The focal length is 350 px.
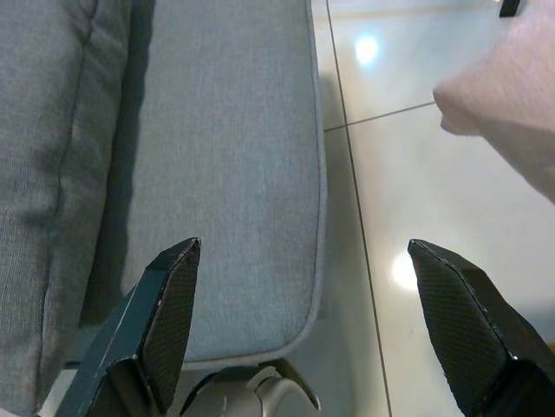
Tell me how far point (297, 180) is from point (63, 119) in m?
0.177

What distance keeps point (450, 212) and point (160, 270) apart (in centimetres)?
56.4

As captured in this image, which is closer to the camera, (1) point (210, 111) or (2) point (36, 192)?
(2) point (36, 192)

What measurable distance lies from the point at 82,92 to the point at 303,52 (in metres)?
0.185

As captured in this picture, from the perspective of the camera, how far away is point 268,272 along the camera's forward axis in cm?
26.0

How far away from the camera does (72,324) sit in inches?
8.93

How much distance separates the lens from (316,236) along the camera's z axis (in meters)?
0.264

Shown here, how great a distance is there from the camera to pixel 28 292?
20.6 centimetres

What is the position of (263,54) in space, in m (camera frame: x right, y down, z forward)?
(-0.013, -0.138, 0.324)

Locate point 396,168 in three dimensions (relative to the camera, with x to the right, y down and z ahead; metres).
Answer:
(0.211, -0.062, 0.623)

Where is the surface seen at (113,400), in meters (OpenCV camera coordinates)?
(-0.031, 0.037, 0.065)

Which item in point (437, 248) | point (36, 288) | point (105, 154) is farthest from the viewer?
point (105, 154)

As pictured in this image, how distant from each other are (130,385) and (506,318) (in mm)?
78

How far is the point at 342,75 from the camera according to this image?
0.768 metres

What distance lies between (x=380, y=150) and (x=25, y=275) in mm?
575

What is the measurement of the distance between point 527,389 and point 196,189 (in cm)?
25.3

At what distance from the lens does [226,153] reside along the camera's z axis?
0.295 meters

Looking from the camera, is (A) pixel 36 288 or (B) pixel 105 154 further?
(B) pixel 105 154

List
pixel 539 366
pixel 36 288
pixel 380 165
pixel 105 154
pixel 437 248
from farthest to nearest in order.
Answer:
pixel 380 165 > pixel 105 154 > pixel 36 288 > pixel 437 248 > pixel 539 366

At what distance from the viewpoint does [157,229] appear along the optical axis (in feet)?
0.922

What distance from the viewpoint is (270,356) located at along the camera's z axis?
244 mm

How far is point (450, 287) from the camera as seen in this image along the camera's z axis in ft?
0.290

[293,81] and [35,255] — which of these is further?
[293,81]
